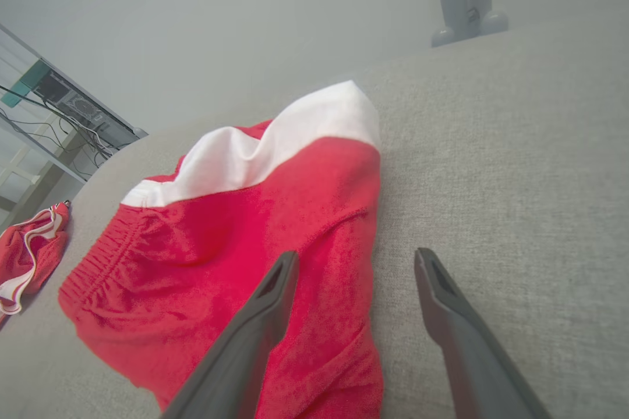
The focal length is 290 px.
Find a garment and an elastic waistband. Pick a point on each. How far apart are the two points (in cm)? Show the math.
Garment: at (261, 198), depth ≈ 13.8 cm
Elastic waistband: at (93, 269), depth ≈ 13.4 cm
Gap in the image plane ≈ 8.8 cm
Depth gap = 13.8 − 13.4 = 0.4 cm
Total distance = √(gap in the image plane² + depth gap²) = √(8.8² + 0.4²) = 8.8 cm
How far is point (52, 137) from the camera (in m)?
1.143
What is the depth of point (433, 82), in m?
0.212
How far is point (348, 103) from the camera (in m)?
0.123
